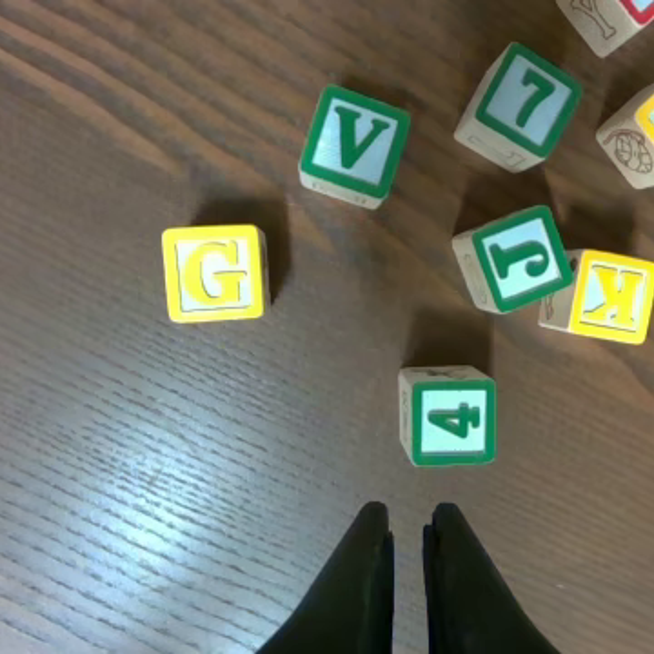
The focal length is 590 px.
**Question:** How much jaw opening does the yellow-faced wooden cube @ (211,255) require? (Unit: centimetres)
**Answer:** 3.1 cm

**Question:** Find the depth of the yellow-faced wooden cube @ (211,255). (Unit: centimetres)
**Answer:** 18.9 cm

